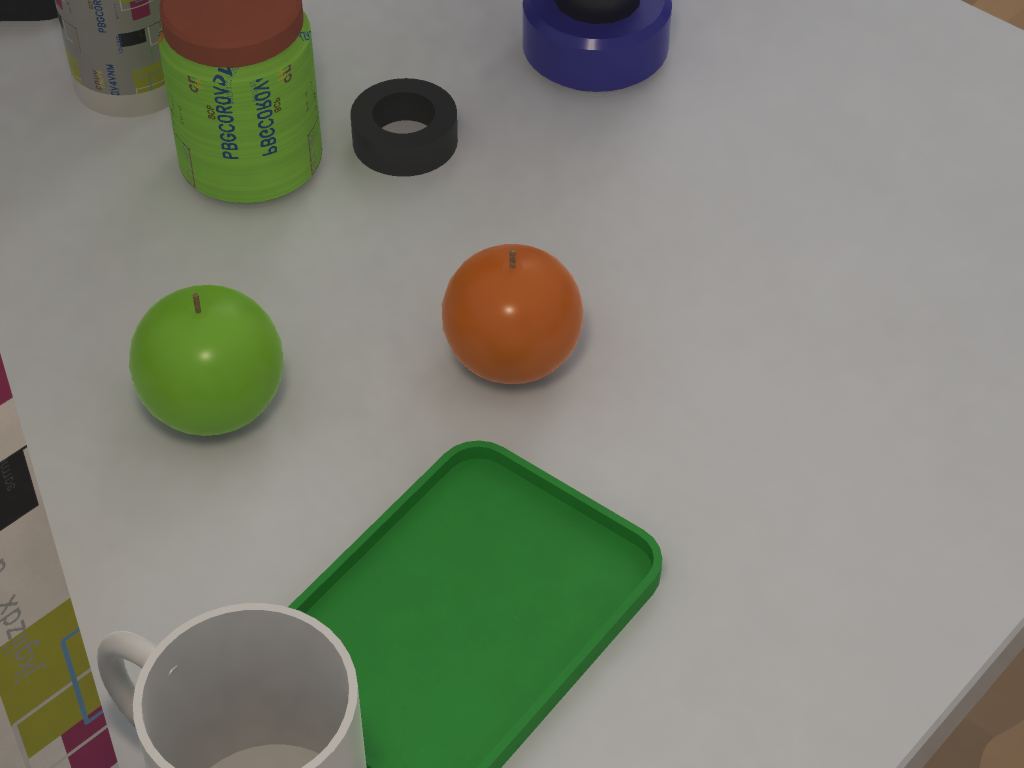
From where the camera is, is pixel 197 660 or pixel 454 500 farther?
pixel 454 500

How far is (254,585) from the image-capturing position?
0.829 metres

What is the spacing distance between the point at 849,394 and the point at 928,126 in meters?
0.195

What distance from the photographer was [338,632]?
0.810m

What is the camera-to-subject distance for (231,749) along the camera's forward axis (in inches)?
30.24

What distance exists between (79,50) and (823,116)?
384 millimetres

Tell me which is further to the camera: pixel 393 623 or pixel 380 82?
pixel 380 82

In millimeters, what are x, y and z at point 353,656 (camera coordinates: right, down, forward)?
(-64, 111, 802)

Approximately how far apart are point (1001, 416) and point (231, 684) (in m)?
0.373

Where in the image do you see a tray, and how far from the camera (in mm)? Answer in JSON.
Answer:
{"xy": [478, 606], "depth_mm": 819}

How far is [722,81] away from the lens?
1047 mm

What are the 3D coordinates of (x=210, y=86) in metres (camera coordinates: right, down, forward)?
(-0.141, -0.139, 0.922)

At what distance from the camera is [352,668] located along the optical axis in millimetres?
689

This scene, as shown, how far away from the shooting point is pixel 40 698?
0.626 meters

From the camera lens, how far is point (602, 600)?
82.1 centimetres

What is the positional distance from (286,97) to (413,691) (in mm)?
306

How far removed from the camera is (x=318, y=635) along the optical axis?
27.66 inches

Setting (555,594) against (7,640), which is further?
(555,594)
